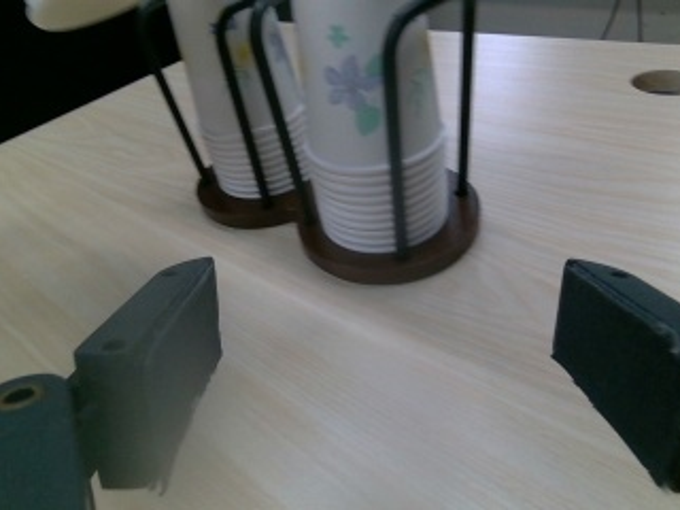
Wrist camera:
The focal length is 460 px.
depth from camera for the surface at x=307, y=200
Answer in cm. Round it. 26
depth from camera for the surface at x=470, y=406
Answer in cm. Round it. 18
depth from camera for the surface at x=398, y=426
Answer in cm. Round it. 18
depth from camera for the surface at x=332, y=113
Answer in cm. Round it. 20
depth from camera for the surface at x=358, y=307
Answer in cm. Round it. 23
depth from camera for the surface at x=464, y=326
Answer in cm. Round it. 21
